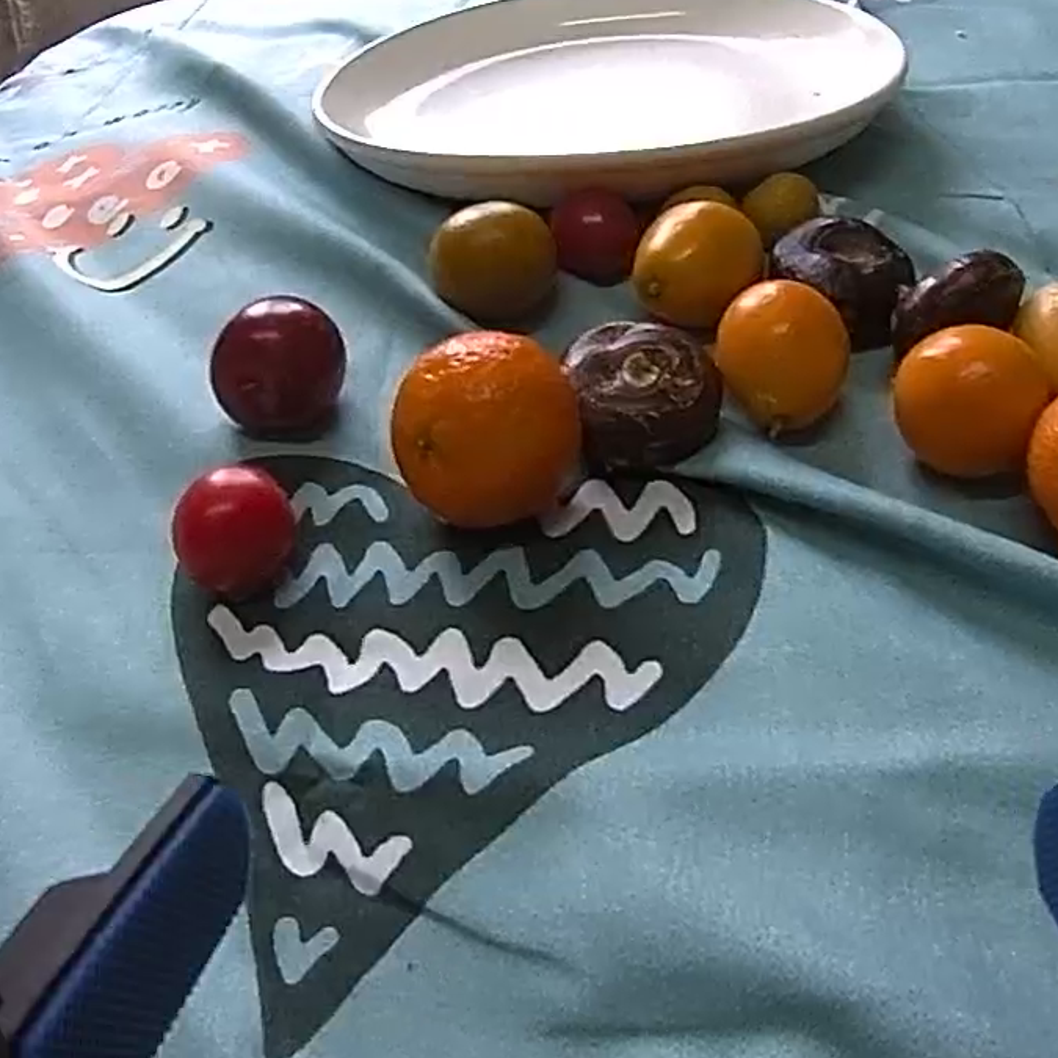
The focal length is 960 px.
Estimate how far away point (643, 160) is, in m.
0.296
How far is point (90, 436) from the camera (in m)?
0.264
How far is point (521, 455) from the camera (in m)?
0.212
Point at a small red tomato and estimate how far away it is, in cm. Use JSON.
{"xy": [234, 524], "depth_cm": 21.1}
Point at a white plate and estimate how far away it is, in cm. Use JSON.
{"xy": [608, 85], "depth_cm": 42.3}
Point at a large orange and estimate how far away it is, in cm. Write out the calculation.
Position in the image: (486, 405)
Edge pixels: (485, 331), (485, 527)
Apparent span = 527 - 331 = 196 px
True span ≈ 4.5 cm
Distance from the camera = focal length × true span / apparent span = 960 × 4.5 / 196 = 22.0 cm
